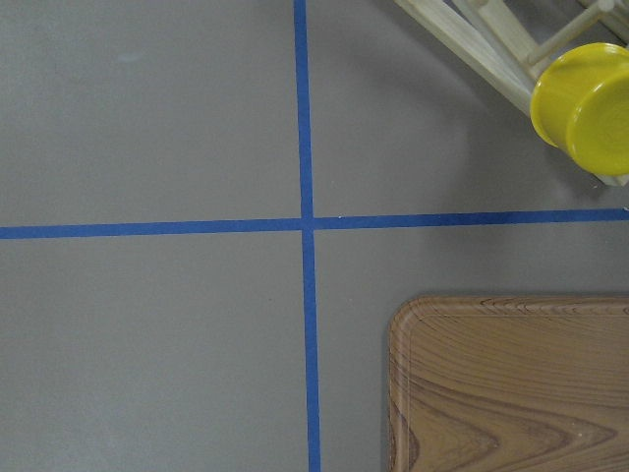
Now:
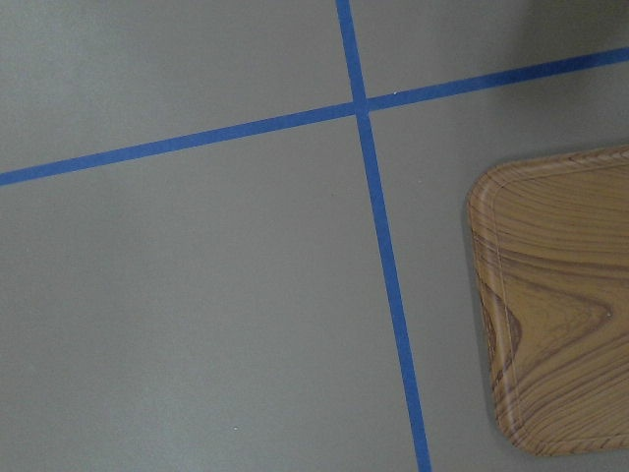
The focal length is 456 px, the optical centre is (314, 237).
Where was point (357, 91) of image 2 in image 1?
[305, 210]
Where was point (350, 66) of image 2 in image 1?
[302, 186]
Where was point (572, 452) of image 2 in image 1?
out of view
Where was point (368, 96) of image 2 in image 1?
[314, 216]
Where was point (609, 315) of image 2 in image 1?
[496, 446]
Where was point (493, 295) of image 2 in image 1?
[399, 415]
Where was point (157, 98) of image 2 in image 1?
[118, 184]
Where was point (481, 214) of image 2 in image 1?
[398, 341]
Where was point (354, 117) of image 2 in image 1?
[300, 232]
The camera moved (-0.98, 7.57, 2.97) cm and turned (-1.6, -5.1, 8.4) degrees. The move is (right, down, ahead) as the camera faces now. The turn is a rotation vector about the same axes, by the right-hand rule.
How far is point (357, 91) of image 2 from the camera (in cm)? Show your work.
In image 1: (305, 210)
Lens distortion: small
With the camera's turn undone = (305, 210) rotated by (1.6, 5.1, -8.4) degrees = (341, 196)
Disparity in y = 196 - 91 = 105 px
Pixels from centre = 196 - 237 = -41 px
Depth = (focal length · move down - pixels from centre · move ahead) / disparity = (456 · 7.57 - (-41) · 2.97) / 105 = (3451.92 - (-121.77)) / 105 = 3573.69 / 105 = 34.0 cm
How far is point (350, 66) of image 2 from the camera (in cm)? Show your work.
In image 1: (302, 186)
Lens distortion: small
With the camera's turn undone = (302, 186) rotated by (1.6, 5.1, -8.4) degrees = (334, 172)
Disparity in y = 172 - 66 = 106 px
Pixels from centre = 172 - 237 = -65 px
Depth = (focal length · move down - pixels from centre · move ahead) / disparity = (456 · 7.57 - (-65) · 2.97) / 106 = (3451.92 - (-193.05)) / 106 = 3644.97 / 106 = 34.4 cm
